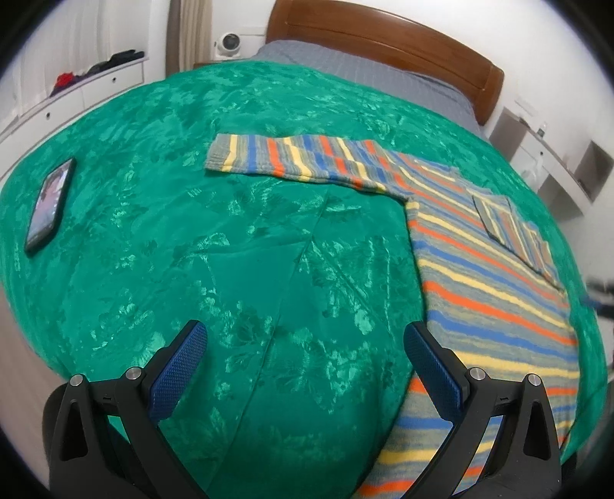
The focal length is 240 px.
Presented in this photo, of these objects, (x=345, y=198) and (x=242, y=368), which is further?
(x=345, y=198)

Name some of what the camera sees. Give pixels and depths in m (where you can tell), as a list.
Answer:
- green bedspread [230, 246]: 0.172 m
- wooden headboard [384, 42]
- small striped sweater [495, 276]: 0.205 m
- black phone [50, 205]

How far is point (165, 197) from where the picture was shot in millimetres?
190

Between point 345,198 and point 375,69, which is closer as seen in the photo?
point 345,198

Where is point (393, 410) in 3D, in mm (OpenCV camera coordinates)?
(57, 101, 120)

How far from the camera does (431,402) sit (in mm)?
119

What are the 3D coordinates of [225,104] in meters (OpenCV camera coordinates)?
(-0.148, -0.280, 0.359)

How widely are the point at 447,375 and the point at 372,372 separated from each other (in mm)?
78

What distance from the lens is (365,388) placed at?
0.126 metres

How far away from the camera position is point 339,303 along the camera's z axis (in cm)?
16.0

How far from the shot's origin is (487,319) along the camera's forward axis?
6.50 inches

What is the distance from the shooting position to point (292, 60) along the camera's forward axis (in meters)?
0.966

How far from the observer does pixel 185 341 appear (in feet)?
0.277

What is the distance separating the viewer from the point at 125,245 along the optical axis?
15.0 cm

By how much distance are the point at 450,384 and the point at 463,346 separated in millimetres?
119

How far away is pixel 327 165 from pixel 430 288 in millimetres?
182

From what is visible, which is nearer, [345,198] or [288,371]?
[288,371]

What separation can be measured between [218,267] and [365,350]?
0.376 ft
